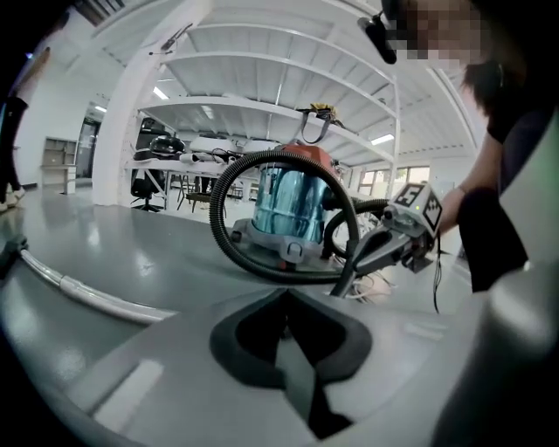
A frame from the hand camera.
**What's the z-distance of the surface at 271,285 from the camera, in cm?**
Its depth is about 33.3 cm.

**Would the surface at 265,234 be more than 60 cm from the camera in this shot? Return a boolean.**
false

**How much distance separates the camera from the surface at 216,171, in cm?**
About 65.5 cm from the camera.

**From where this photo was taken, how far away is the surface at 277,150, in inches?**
About 12.9 in from the camera.

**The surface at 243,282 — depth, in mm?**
The surface at 243,282 sits about 318 mm away.

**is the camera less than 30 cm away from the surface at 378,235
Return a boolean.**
true

